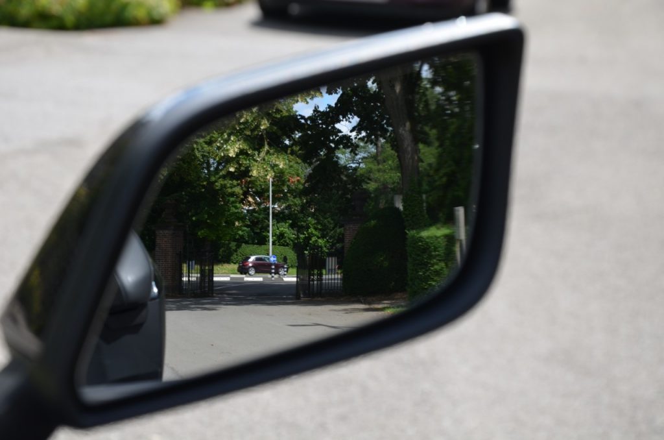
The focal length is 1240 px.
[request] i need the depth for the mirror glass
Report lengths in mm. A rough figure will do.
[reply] 480 mm
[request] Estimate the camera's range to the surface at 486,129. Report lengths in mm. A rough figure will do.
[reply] 515 mm
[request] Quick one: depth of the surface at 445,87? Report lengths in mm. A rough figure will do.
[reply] 514 mm
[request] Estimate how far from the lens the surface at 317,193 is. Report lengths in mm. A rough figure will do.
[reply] 486 mm
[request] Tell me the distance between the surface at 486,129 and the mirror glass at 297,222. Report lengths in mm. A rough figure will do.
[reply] 93 mm
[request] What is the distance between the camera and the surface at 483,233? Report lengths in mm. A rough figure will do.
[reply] 540 mm
